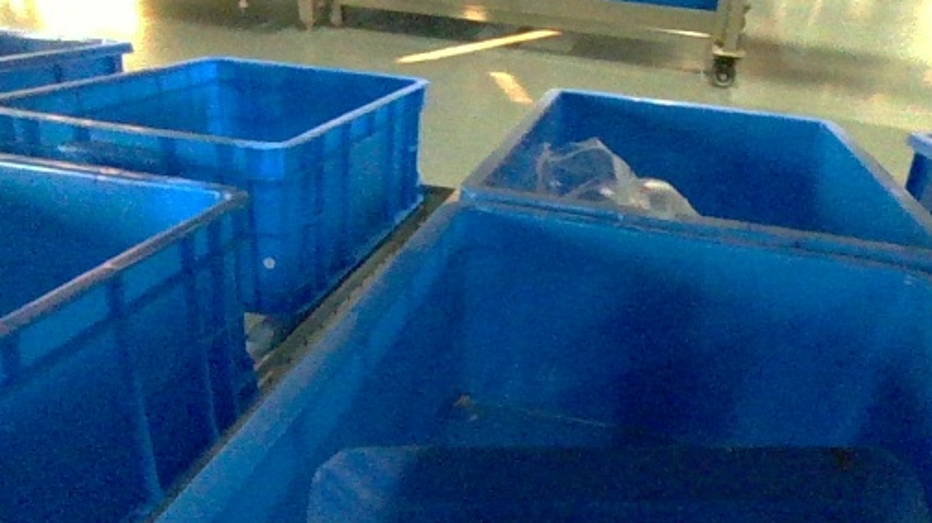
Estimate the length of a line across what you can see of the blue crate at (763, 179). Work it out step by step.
Physical size ~ 34.9 cm
Edges: (509, 137), (919, 205)
Size in the image = sqrt((919 - 509)**2 + (205 - 137)**2) = 416 px
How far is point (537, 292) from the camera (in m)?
0.525
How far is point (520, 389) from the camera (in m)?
0.558
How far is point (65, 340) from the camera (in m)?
0.353
